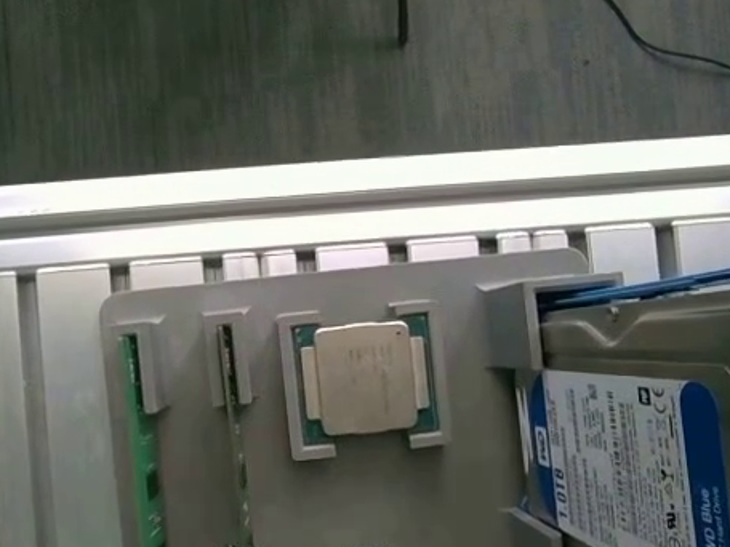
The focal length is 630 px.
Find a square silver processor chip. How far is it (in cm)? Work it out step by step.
Location: (364, 360)
Edge pixels: (360, 323), (370, 433)
Span in pixels = √((370 - 360)² + (433 - 323)²) = 110 px
Real span ≈ 4.3 cm
Depth = focal length × real span / span in pixels = 630 × 4.3 / 110 = 24.6 cm
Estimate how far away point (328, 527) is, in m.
0.259
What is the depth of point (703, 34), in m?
1.179
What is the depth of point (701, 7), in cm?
118.2
